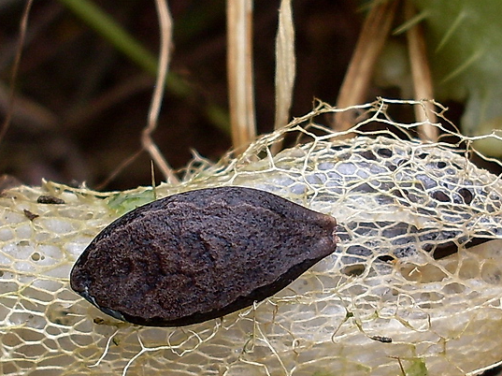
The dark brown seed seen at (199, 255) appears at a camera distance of 0.07 m.
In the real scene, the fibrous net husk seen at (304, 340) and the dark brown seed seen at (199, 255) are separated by 0.01 m, point to point.
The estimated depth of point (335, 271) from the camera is 0.08 m.
